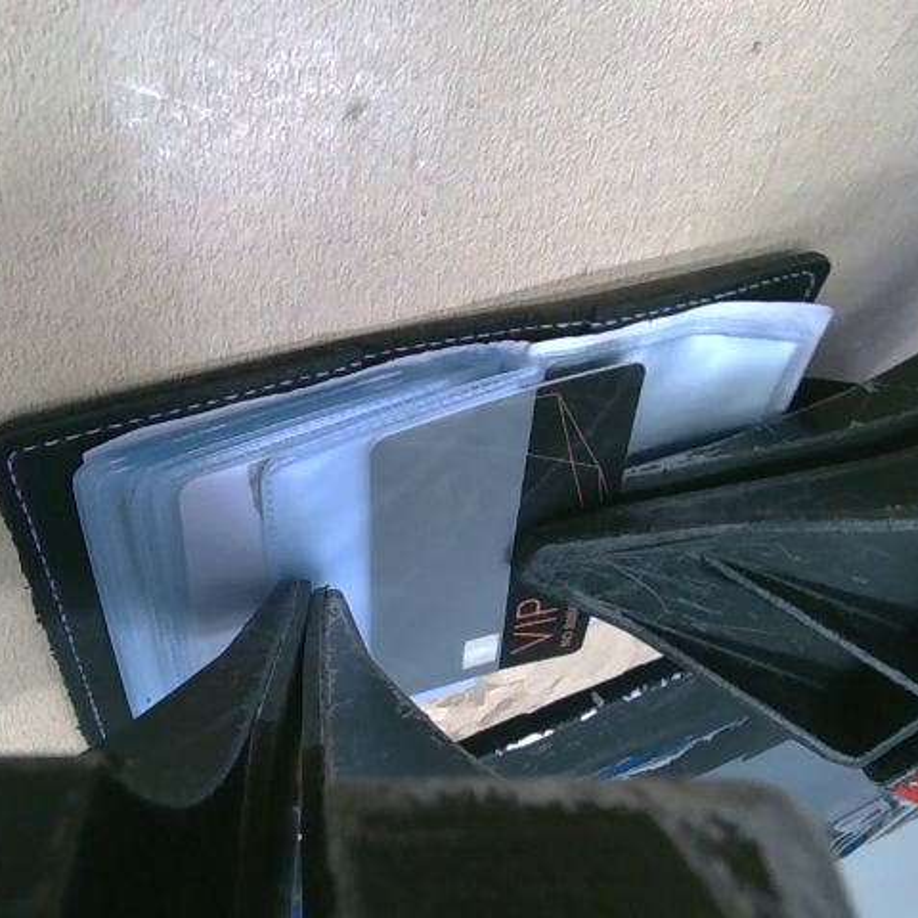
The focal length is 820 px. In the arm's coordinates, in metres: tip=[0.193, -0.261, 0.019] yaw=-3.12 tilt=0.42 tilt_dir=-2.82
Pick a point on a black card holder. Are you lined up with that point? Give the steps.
Black card holder: at (37, 444)
Where the gripper would land: (277, 542)
Offset right in the picture: about -0.037 m
Offset up in the picture: about 0.042 m
Picture right, in the arm's axes = (cos(yaw), sin(yaw)) = (cos(-3.12), sin(-3.12)) = (-1.000, -0.022)
Picture up, in the arm's axes = (-sin(yaw), cos(yaw)) = (0.022, -1.000)
Move = offset right * picture right + offset up * picture up = -0.037 * (-1.000, -0.022) + 0.042 * (0.022, -1.000) = (0.038, -0.041) m
New position = tip + move = (0.193, -0.261) + (0.038, -0.041) = (0.231, -0.302) m
Distance to move = sqrt(0.038^2 + (-0.041)^2) = 0.056 m
Lined up (within 0.02 m)? 0.056 >= 0.02, so no
